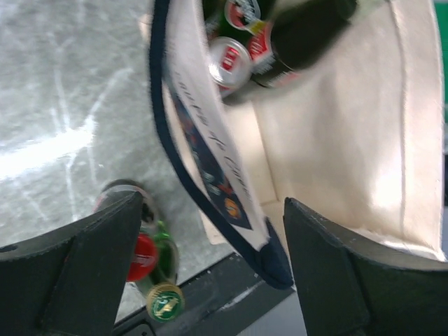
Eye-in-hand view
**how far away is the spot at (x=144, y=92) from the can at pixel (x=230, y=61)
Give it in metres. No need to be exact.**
My estimate is 0.15 metres.

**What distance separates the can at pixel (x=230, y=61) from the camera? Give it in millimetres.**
About 284 millimetres from the camera.

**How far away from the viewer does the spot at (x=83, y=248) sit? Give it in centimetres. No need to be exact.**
The camera is 9 centimetres from the spot at (x=83, y=248).

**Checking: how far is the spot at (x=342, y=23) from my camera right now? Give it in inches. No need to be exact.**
Its depth is about 8 inches.

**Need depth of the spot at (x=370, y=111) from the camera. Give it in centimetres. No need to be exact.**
Depth: 27 centimetres.

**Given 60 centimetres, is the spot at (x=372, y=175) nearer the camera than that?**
yes

